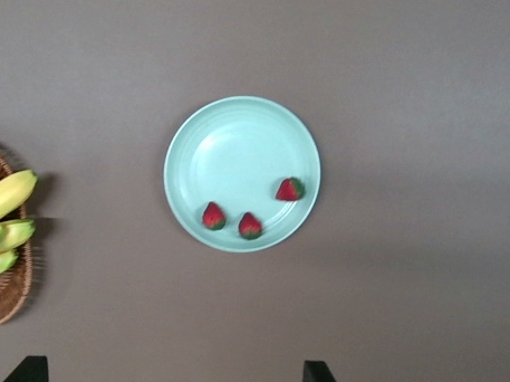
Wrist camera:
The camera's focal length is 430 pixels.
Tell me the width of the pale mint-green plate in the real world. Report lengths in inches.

7.8 in.

